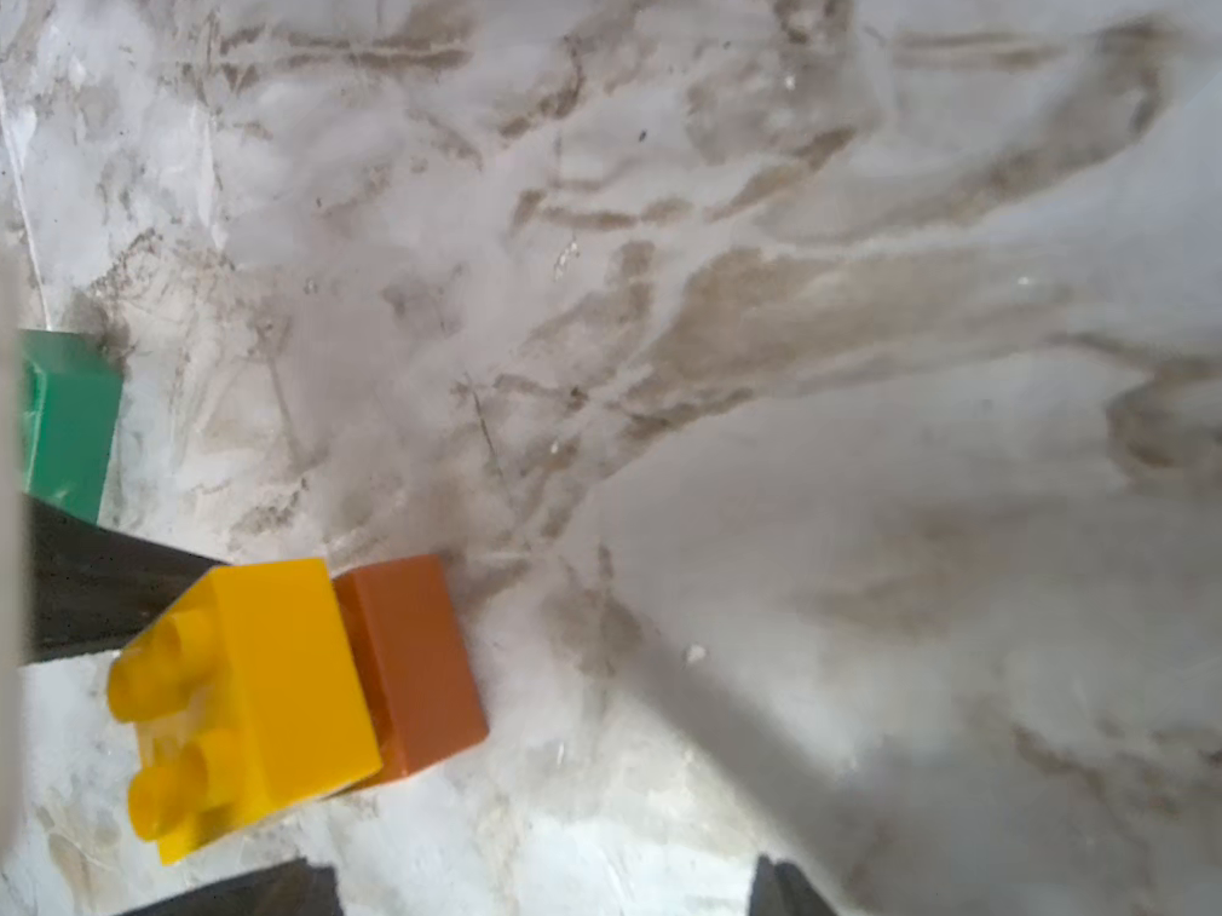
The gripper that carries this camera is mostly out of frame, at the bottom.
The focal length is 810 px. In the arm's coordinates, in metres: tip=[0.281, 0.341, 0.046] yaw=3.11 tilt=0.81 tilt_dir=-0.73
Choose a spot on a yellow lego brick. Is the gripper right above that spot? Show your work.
Yellow lego brick: at (237, 686)
Where the gripper would land: (676, 823)
Offset right in the image ≈ -0.042 m
Offset up in the image ≈ 0.020 m
Image right, in the arm's axes = (cos(yaw), sin(yaw)) = (cos(3.11), sin(3.11)) = (-1.000, 0.032)
Image up, in the arm's axes = (-sin(yaw), cos(yaw)) = (-0.032, -1.000)
Move = offset right × image right + offset up × image up = -0.042 × (-1.000, 0.032) + 0.020 × (-0.032, -1.000) = (0.041, -0.021) m
New position = tip + move = (0.281, 0.341) + (0.041, -0.021) = (0.322, 0.320) m
Distance to move = √(0.041² + (-0.021)²) = 0.046 m
Lined up (within 0.02 m)? 0.046 ≥ 0.02, so no
